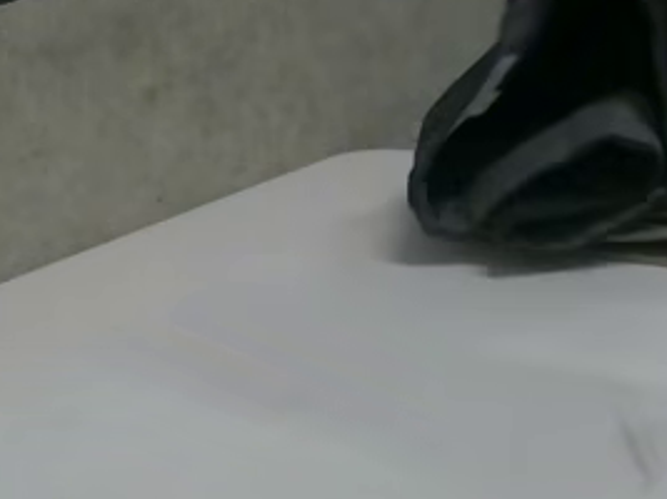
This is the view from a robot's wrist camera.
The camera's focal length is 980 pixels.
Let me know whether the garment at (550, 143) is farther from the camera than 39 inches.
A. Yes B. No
B
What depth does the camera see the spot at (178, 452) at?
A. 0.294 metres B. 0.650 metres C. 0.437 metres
C
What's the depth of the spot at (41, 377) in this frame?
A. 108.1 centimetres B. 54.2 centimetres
B
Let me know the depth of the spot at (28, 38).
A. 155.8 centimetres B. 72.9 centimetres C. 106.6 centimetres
B
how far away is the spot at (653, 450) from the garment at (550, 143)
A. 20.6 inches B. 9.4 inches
B
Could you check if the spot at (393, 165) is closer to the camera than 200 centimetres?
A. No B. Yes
B
